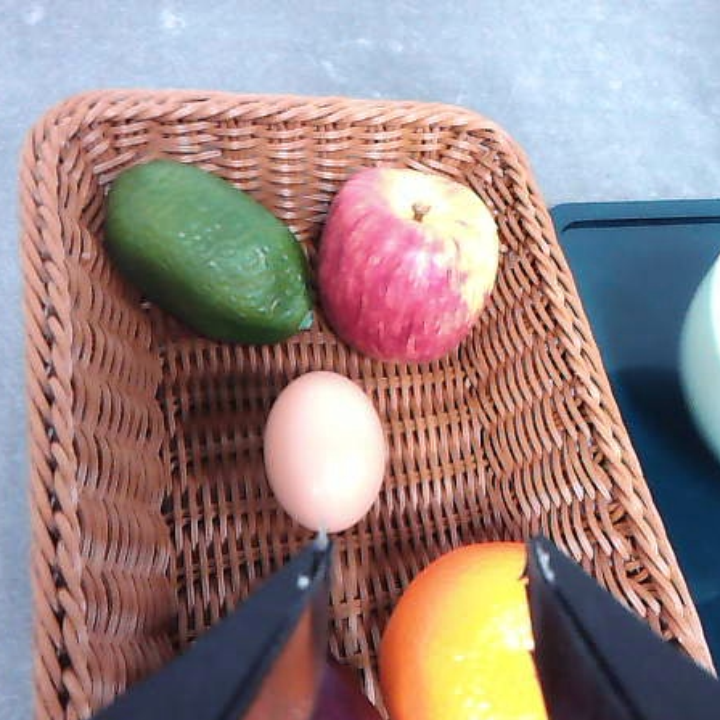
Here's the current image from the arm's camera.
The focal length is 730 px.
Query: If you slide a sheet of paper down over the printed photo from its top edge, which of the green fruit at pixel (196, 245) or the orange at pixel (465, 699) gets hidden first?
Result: the green fruit
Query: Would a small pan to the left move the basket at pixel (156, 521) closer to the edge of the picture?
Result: no
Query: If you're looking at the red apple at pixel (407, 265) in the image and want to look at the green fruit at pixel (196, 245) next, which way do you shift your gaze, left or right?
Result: left
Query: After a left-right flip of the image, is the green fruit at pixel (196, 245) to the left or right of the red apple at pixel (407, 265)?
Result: right
